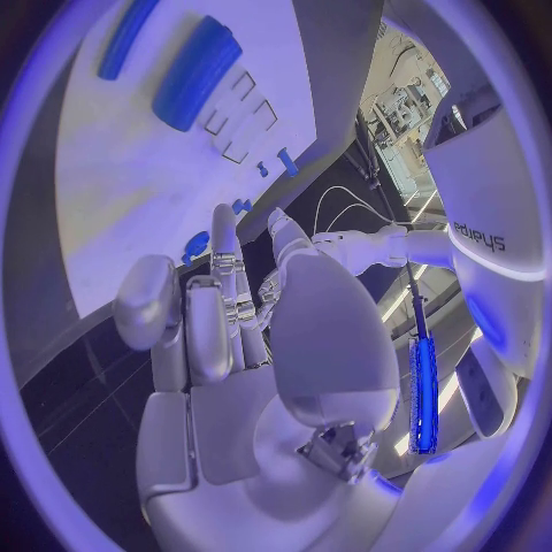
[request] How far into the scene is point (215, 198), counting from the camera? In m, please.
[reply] About 0.240m.
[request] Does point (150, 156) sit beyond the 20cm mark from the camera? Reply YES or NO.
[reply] NO
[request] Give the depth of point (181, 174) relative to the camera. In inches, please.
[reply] Looks like 5.6in.
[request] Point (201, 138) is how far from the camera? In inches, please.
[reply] Close to 5.0in.
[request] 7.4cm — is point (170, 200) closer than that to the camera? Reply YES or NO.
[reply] NO
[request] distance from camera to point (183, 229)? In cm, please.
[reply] The depth is 23.6cm.
